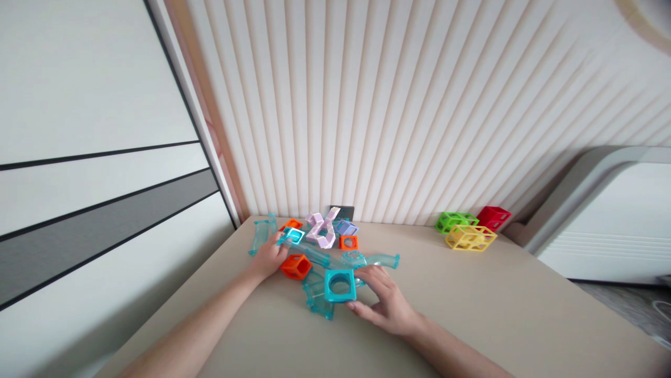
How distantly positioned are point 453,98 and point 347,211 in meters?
0.506

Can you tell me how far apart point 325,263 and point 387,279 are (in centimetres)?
15.3

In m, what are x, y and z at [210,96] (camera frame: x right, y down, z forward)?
(-0.299, -0.287, 0.404)

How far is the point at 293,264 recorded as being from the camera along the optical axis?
0.368 meters

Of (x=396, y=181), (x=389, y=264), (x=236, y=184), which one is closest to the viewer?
(x=389, y=264)

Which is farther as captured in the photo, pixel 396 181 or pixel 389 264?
pixel 396 181

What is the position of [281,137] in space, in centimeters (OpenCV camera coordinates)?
(-14.0, -17.3, 45.7)

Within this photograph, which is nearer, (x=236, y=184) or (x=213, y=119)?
(x=213, y=119)

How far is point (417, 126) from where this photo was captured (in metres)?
0.415

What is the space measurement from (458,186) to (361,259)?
0.419 metres

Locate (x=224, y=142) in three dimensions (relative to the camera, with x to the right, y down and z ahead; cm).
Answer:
(-31.6, -16.2, 48.3)

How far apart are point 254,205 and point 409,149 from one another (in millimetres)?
592

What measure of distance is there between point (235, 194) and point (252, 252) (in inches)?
11.32

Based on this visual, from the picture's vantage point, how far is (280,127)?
17.39 inches

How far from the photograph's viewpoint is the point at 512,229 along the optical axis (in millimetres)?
579

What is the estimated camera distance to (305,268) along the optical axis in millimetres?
376

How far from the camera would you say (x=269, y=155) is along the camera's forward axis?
49.3 cm

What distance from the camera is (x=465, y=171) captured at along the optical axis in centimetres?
48.4

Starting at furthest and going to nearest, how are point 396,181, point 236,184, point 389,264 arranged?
point 236,184, point 396,181, point 389,264

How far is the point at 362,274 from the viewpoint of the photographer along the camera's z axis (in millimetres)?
284

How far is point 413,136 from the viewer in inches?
17.00

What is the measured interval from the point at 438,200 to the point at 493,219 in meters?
0.190
